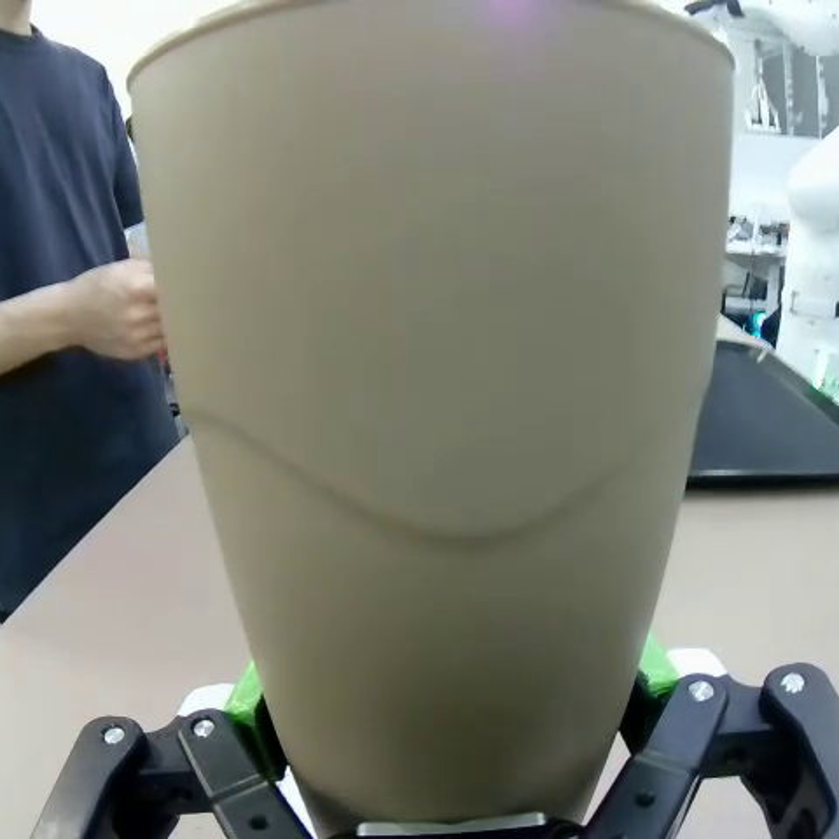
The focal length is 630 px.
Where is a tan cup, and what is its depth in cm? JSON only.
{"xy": [434, 214], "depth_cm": 5.0}
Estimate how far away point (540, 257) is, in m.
0.05
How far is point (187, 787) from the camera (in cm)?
8.6
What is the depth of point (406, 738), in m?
0.08
